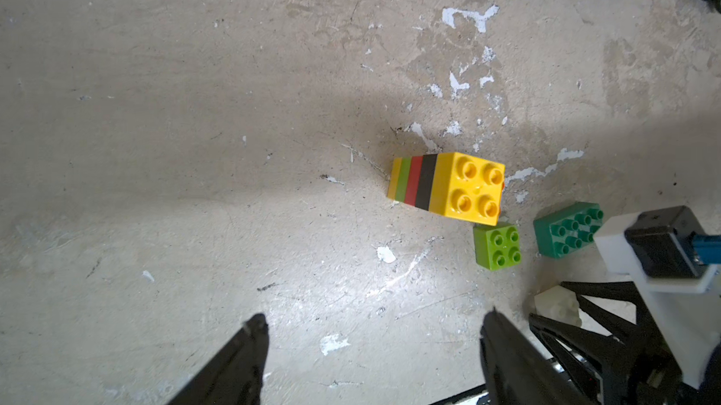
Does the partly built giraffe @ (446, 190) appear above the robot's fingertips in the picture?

yes

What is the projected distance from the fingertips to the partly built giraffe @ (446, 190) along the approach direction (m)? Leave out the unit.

0.066

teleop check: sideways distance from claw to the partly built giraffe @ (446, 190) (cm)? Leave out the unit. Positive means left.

-3.3

